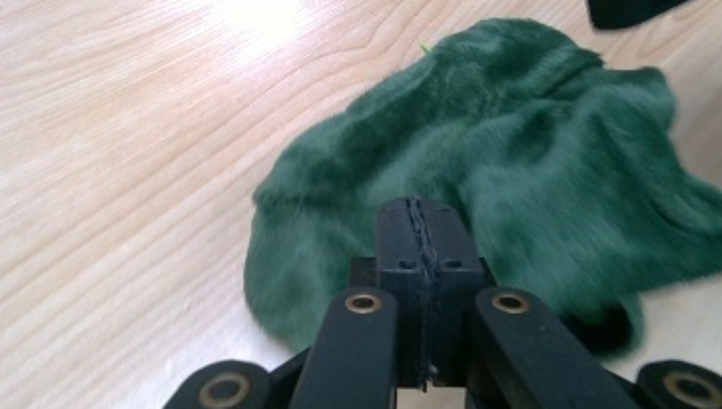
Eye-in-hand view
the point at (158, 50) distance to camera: 0.242 m
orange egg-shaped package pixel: No orange egg-shaped package visible
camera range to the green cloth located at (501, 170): 0.159 m
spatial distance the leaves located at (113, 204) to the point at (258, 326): No leaves in this image
